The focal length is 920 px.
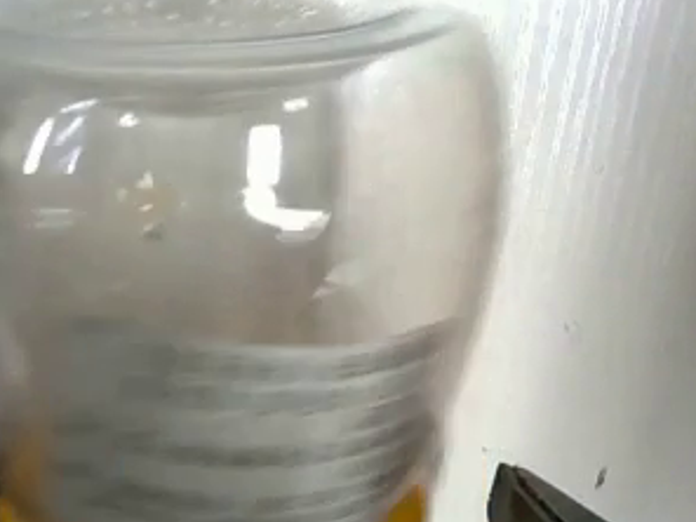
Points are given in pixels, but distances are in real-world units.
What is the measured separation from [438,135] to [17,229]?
6.4 cm

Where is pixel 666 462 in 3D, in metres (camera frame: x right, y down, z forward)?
(0.063, 0.040, 0.181)

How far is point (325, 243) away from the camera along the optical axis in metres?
0.144

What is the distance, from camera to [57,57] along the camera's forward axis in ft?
0.419

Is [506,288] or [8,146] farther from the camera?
[506,288]

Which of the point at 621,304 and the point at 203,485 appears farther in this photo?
the point at 621,304

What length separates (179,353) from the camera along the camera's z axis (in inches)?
5.10

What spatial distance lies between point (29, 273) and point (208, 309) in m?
0.026

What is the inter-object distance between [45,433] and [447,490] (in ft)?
0.255

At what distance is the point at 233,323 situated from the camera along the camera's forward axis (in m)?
0.140

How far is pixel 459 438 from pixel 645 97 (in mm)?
65

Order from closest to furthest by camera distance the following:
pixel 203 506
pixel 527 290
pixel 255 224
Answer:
pixel 203 506 → pixel 255 224 → pixel 527 290

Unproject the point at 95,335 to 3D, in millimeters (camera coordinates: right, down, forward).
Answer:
(-36, 11, 129)

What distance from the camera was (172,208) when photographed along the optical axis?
0.444 ft

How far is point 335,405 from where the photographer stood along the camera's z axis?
13.6 cm

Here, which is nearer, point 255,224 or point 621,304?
point 255,224

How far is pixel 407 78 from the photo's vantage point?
0.142 metres

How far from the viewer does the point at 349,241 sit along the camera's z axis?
14.5cm

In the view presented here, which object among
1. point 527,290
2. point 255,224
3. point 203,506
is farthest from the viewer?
point 527,290

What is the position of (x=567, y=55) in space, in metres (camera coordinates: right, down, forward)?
(0.034, -0.031, 0.149)

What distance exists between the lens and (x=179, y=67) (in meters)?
0.132

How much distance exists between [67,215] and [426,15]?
6.0cm

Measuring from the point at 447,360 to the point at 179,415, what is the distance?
0.174 feet
